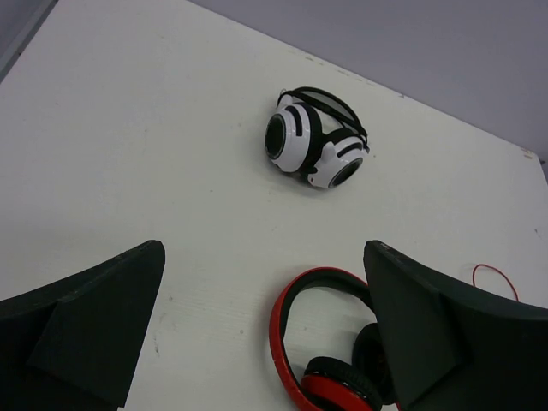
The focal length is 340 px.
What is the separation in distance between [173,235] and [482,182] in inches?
25.40

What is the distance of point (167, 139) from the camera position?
1.543ft

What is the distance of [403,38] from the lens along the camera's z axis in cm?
62.9

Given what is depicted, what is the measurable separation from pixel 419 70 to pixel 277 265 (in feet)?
1.71

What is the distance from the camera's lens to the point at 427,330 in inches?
3.47

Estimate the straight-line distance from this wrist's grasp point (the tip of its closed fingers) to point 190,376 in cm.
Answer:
28.5

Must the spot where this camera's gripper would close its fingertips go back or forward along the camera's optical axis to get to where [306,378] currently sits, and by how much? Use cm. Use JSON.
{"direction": "forward", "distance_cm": 21.7}

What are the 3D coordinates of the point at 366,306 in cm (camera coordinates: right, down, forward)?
(13.0, 13.9, 48.1)

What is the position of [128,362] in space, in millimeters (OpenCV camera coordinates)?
(-51, 52, 113)

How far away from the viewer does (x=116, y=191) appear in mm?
415

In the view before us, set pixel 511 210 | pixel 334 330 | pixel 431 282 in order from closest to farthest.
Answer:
pixel 431 282 → pixel 334 330 → pixel 511 210

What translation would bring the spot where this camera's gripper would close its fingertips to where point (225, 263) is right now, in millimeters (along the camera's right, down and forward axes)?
(-59, 52, 281)

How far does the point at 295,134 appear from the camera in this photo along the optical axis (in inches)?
17.58

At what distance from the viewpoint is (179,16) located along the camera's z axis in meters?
0.57

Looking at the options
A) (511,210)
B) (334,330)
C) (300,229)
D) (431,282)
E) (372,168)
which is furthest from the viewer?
(511,210)

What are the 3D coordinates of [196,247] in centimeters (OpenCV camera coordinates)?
(-10.1, 4.8, 42.3)

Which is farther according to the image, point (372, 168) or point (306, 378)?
point (372, 168)

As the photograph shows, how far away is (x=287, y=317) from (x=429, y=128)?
21.35 inches

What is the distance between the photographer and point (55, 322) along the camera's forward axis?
0.253 feet

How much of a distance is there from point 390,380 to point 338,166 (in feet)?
0.90

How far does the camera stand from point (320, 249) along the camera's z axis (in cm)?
49.1

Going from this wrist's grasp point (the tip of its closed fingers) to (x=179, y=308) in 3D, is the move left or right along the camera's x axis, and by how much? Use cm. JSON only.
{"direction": "left", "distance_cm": 10.7}

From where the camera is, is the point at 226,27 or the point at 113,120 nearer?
the point at 113,120

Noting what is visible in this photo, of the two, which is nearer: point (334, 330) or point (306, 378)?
point (306, 378)

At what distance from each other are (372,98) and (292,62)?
0.18 metres

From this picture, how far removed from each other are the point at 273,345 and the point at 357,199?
0.28 meters

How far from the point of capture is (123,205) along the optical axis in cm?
41.1
